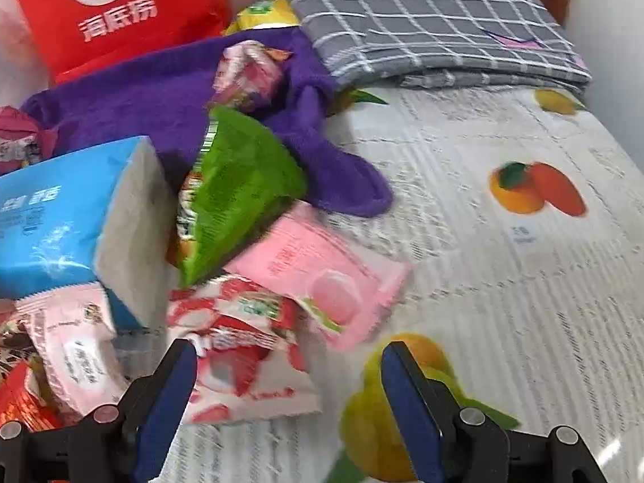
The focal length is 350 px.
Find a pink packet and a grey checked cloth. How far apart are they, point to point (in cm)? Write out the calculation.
Pink packet: pixel (343, 284), depth ~ 15.0 cm
Grey checked cloth: pixel (424, 16), depth ~ 28.1 cm
Difference across the image ~ 28.8 cm
Depth difference = 28.1 - 15.0 = 13.1 cm
Distance = sqrt(difference across the image**2 + depth difference**2) = sqrt(28.8**2 + 13.1**2) = 31.6 cm
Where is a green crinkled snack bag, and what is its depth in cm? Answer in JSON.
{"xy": [242, 182], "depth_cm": 15.6}
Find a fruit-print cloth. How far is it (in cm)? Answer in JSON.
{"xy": [550, 317], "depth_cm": 13.8}
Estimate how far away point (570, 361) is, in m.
0.122
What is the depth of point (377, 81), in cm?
26.3
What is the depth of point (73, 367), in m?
0.124
